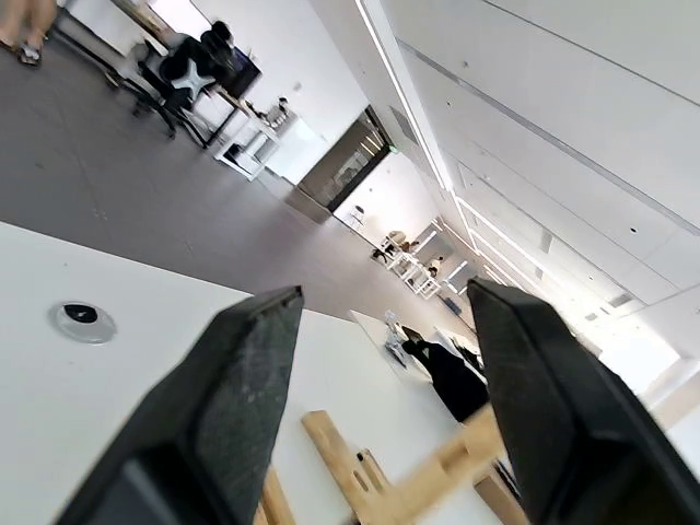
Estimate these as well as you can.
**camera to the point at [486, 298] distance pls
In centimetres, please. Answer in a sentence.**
I'd estimate 8.5cm.

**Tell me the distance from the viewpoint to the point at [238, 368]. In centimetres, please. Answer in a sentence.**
The point at [238, 368] sits about 6.2cm away.

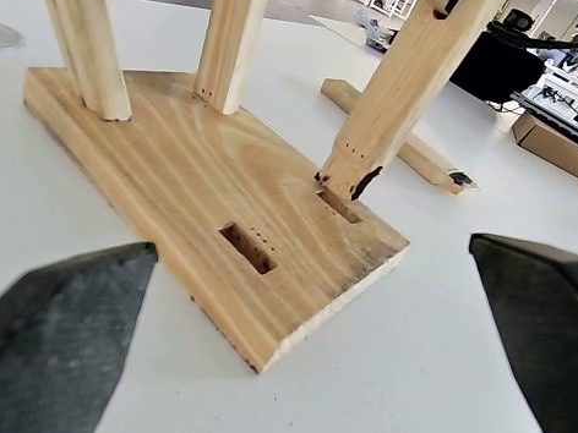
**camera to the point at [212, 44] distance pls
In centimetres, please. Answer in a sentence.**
I'd estimate 28.0cm.

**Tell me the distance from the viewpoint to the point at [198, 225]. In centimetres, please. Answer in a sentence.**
The point at [198, 225] sits about 19.2cm away.

